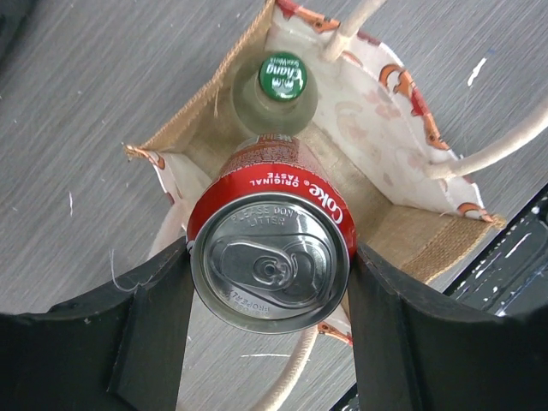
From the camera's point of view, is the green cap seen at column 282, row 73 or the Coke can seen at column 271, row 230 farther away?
green cap

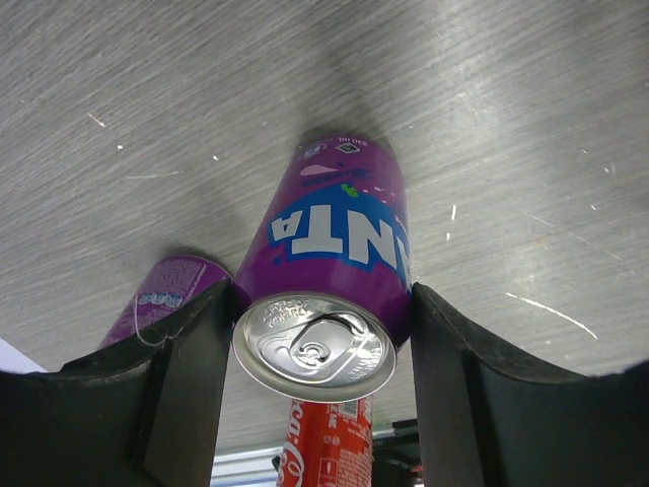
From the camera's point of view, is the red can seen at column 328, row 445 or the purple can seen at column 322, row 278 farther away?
red can

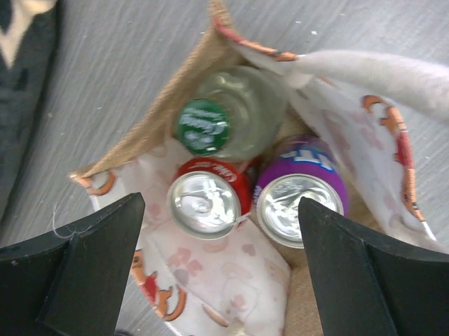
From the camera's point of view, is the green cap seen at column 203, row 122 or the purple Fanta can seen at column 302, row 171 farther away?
purple Fanta can

